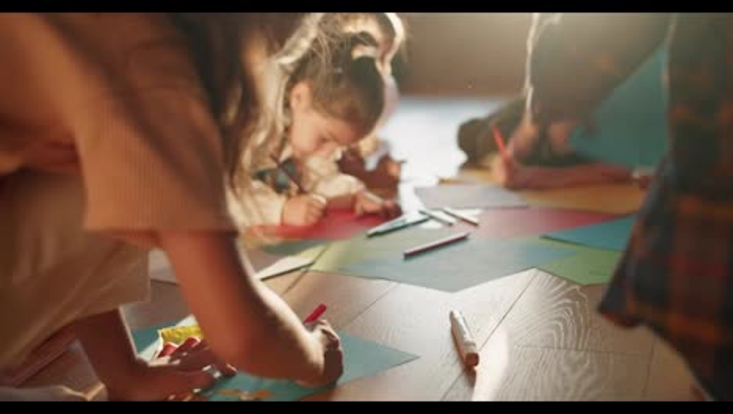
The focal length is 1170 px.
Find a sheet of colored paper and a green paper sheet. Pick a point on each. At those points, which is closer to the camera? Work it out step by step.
Sheet of colored paper: pixel (458, 264), depth: about 209.5 cm
Green paper sheet: pixel (287, 389), depth: about 161.8 cm
Comparison: 161.8 < 209.5
Closer: green paper sheet
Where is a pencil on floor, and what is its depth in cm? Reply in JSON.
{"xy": [436, 245], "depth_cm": 220.0}
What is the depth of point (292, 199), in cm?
243.9
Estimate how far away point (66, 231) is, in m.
1.529
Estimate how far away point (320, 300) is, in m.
1.958
